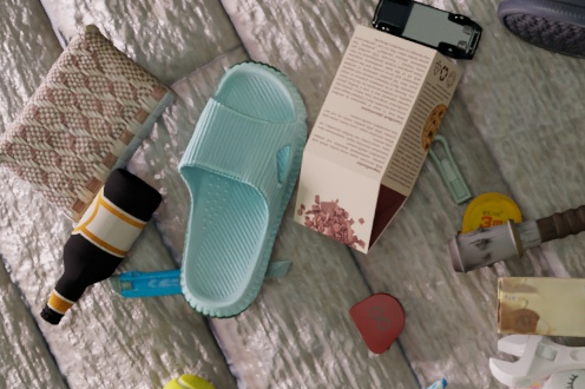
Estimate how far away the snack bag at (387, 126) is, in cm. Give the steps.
Endpoints: (413, 42), (328, 237)
Actual span ≈ 21.6 cm
Span in the image = sqrt((413 - 328)^2 + (237 - 42)^2) = 213 px
Focal length ≈ 1080 px
Depth = focal length * actual span / span in the image = 1080 * 21.6 / 213 = 109.5 cm
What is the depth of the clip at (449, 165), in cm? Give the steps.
Endpoints: (433, 138), (465, 204)
Actual span ≈ 7.6 cm
Span in the image = sqrt((465 - 433)^2 + (204 - 138)^2) = 73 px
Depth = focal length * actual span / span in the image = 1080 * 7.6 / 73 = 112.4 cm
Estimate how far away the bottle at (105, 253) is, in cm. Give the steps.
Endpoints: (142, 179), (46, 322)
Actual span ≈ 18.5 cm
Span in the image = sqrt((142 - 46)^2 + (322 - 179)^2) = 172 px
Depth = focal length * actual span / span in the image = 1080 * 18.5 / 172 = 116.2 cm
